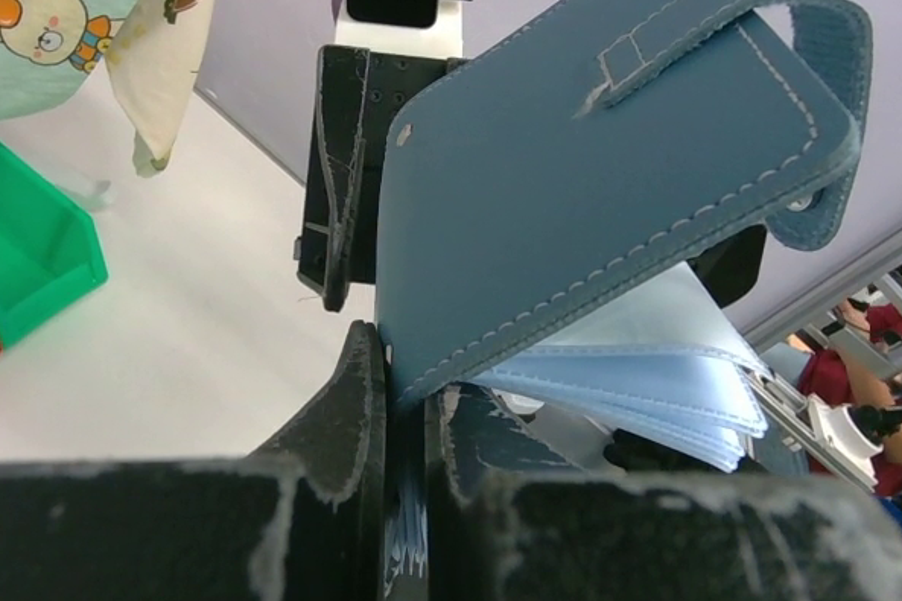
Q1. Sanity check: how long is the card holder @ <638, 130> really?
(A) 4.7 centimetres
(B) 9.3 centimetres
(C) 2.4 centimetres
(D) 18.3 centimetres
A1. (B) 9.3 centimetres

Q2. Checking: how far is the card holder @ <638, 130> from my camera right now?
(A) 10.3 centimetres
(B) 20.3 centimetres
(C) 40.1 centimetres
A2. (A) 10.3 centimetres

